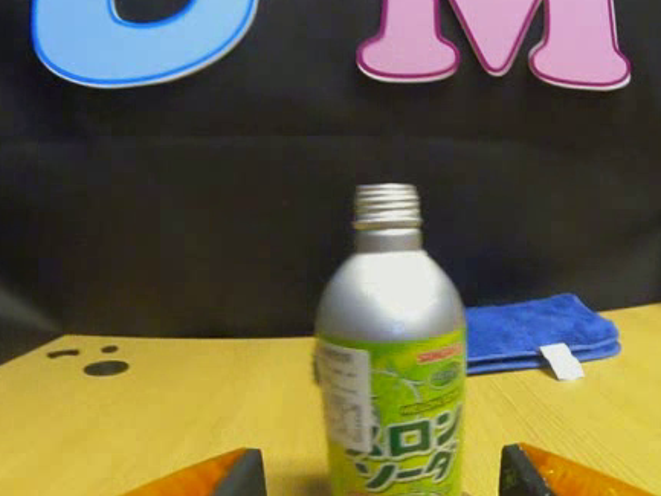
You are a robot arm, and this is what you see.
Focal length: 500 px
**Question:** Give me the depth of the spot at (506, 321). [cm] Reply in plain English.
**Answer:** 51.1cm from the camera.

**Question:** Give me the range from the camera to the spot at (182, 275). [cm] Reply in plain English.
**Answer:** 56.4cm, roughly.

**Question:** Estimate, in the real 3D scene, the distance from the spot at (443, 127) to the spot at (89, 12). [cm] Reply in plain English.
**Answer:** My estimate is 46.8cm.

**Question:** How far away from the viewer does the spot at (92, 191) sit in cm? Reply in plain English.
**Answer:** 53.9cm or so.

**Question:** From the viewpoint of this shot, is the spot at (270, 83) under 28cm away? Answer yes or no.
**Answer:** no

**Question:** camera to the spot at (89, 12) distance pls
[cm] Reply in plain English.
**Answer:** Its depth is about 48.5cm.

